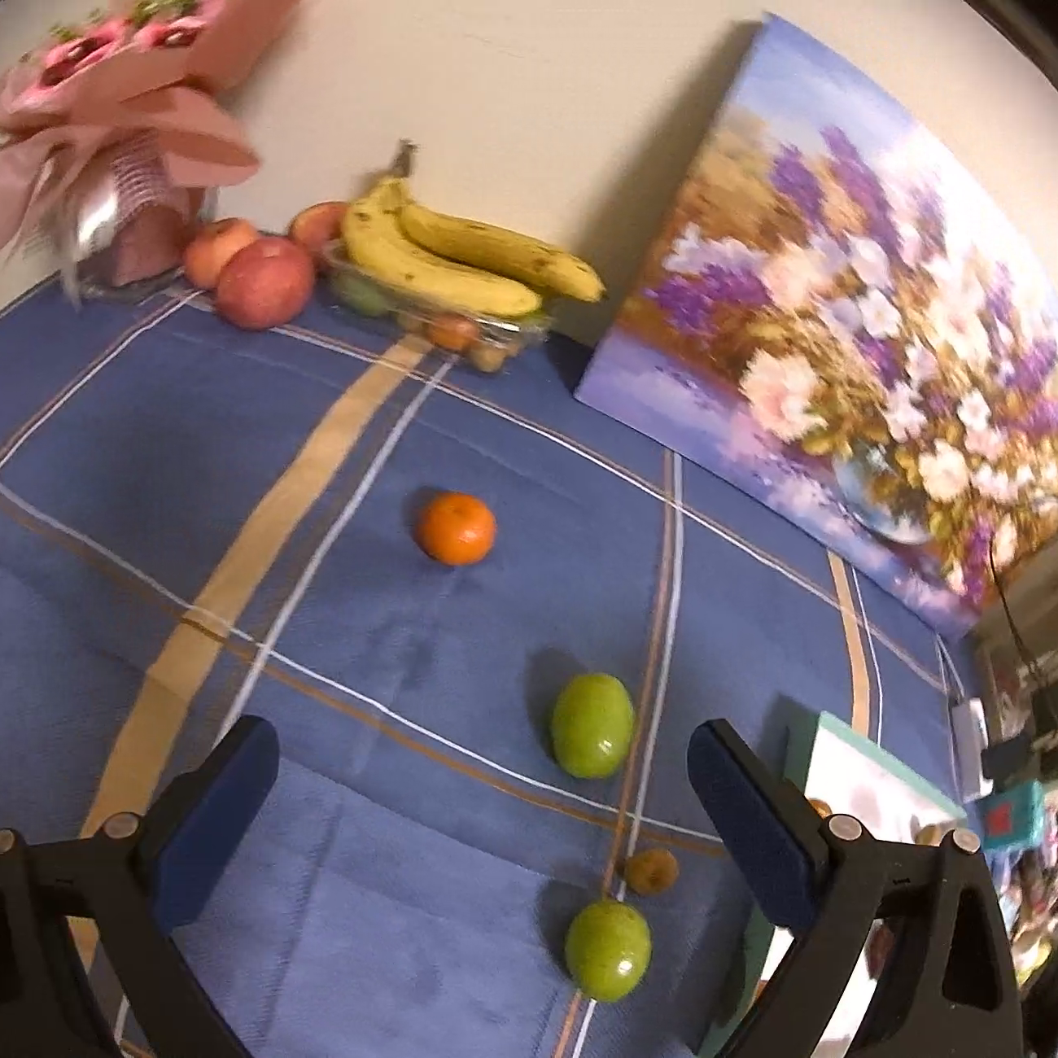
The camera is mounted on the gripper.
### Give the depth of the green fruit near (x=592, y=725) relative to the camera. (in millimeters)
212 millimeters

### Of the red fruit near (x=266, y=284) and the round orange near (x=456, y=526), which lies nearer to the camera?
the round orange

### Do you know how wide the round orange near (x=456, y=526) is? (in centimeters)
3.9 centimeters

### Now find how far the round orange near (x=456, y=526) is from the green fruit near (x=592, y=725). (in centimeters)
11.7 centimeters

